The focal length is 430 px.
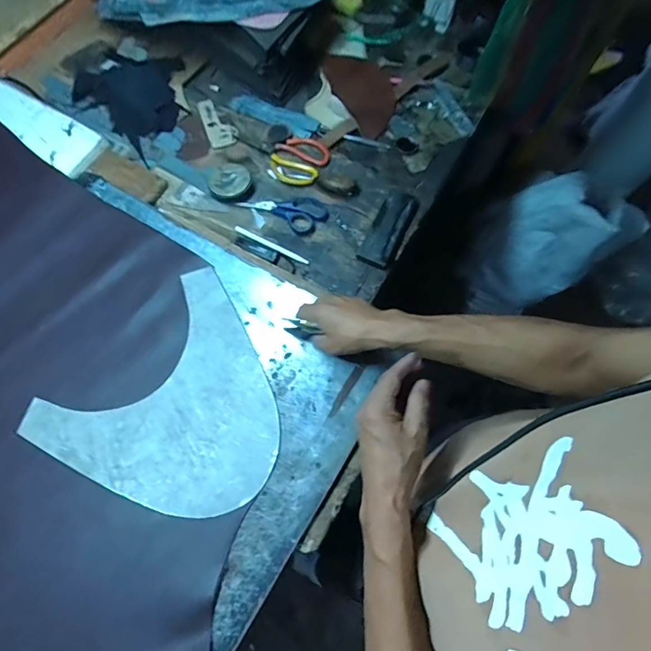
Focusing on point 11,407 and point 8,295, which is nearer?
point 11,407

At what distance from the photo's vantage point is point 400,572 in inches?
14.01

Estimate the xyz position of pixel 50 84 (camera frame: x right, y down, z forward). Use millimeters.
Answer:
(-550, -482, 857)

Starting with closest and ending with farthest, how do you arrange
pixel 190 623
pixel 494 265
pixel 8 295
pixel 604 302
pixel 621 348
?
pixel 621 348 < pixel 190 623 < pixel 8 295 < pixel 494 265 < pixel 604 302

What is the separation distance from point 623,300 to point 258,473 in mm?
1339

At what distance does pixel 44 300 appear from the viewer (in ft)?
2.295

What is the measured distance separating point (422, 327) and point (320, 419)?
0.623ft

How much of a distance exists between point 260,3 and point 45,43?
0.493m

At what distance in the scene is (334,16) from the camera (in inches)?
36.35

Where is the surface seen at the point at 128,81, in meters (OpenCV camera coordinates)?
(-0.395, -0.488, 0.860)

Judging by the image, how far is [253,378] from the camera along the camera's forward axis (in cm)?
60.5

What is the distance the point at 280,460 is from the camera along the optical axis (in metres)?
0.565

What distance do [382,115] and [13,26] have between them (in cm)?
75.4

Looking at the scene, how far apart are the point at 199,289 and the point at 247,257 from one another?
9.1 cm

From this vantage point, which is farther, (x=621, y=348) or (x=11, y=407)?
(x=11, y=407)

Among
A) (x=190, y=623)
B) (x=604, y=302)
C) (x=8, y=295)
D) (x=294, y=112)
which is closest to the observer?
(x=190, y=623)

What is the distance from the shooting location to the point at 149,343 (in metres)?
0.635

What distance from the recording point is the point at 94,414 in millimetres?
596

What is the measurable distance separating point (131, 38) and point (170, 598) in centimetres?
104.4

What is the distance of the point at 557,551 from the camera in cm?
24.8

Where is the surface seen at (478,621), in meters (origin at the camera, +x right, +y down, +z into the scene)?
(0.102, 0.198, 0.287)

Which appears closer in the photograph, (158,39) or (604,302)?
(158,39)

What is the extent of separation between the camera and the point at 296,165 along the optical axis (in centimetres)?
77.6
